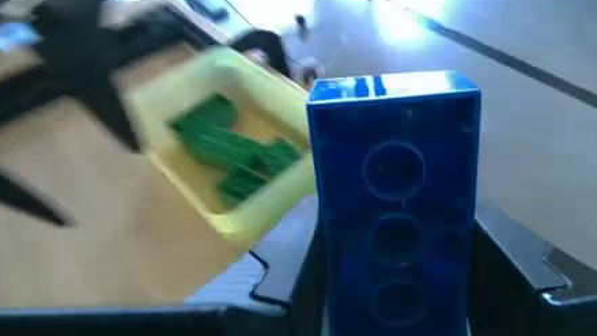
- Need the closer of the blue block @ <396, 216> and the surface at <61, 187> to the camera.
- The blue block @ <396, 216>.
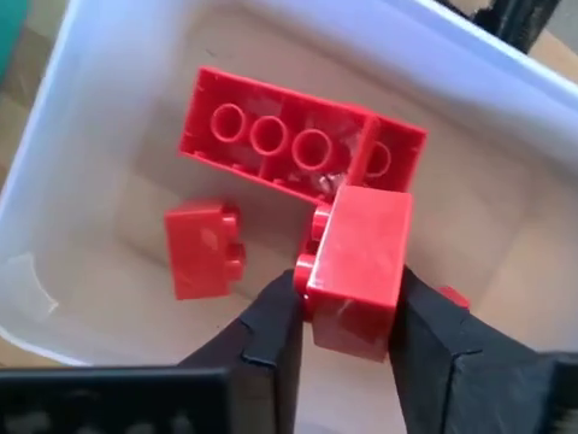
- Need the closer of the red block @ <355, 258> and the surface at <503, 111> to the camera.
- The red block @ <355, 258>.
